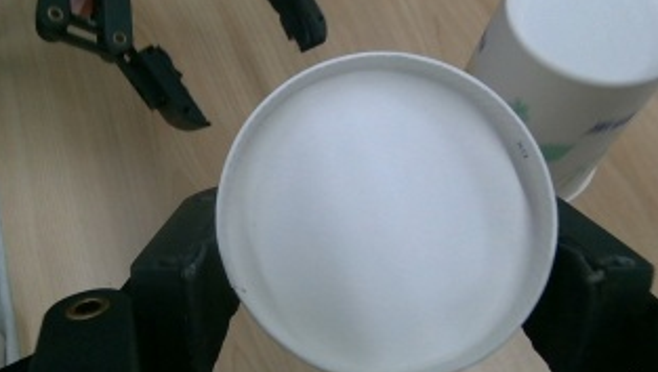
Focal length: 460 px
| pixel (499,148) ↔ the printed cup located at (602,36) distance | 10 centimeters. |
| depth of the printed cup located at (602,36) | 15 centimeters. |
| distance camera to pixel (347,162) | 8 centimeters. |
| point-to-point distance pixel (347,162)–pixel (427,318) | 3 centimeters. |
